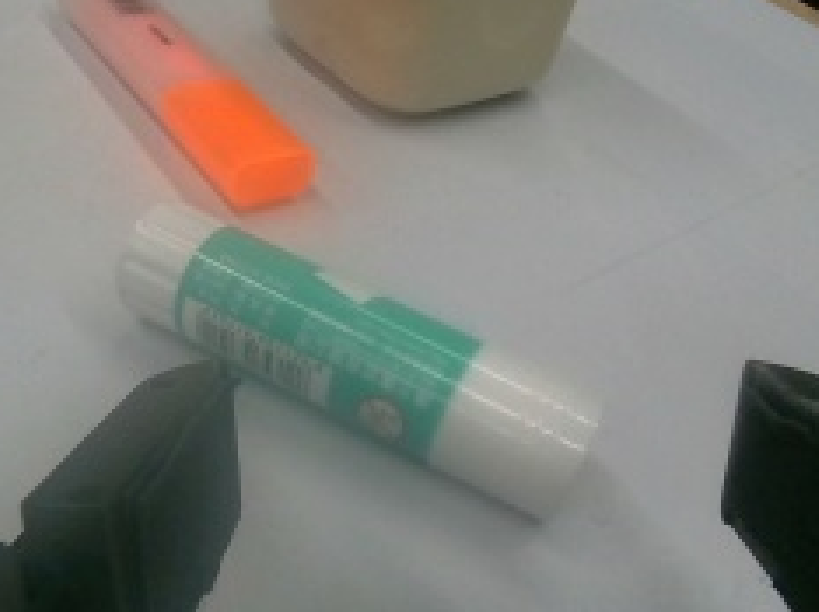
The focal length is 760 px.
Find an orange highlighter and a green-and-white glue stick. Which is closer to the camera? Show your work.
Orange highlighter: at (190, 85), depth ≈ 20.1 cm
Green-and-white glue stick: at (358, 358), depth ≈ 13.9 cm
Comparison: 13.9 < 20.1
Closer to the camera: green-and-white glue stick
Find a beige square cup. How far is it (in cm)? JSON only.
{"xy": [428, 26], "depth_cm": 21.2}
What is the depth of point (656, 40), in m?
0.33
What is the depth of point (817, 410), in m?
0.09
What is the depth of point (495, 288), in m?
0.20
